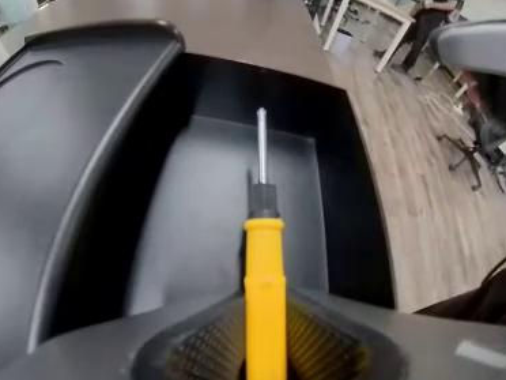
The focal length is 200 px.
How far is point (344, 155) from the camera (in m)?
0.127
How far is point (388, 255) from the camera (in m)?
0.080
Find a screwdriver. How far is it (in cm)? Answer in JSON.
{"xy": [263, 304], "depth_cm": 10.2}
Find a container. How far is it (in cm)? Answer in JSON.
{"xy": [178, 222], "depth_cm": 12.2}
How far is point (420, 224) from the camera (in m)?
1.162
